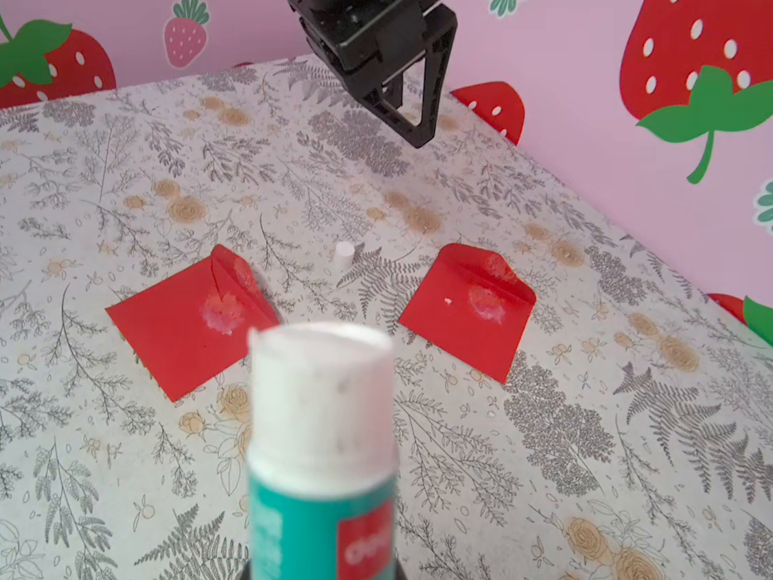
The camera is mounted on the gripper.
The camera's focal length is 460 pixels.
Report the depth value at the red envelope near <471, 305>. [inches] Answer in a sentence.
Along the camera's viewing axis, the red envelope near <471, 305> is 17.8 in out.

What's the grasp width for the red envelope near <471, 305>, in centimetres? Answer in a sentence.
The real width of the red envelope near <471, 305> is roughly 10.4 cm.

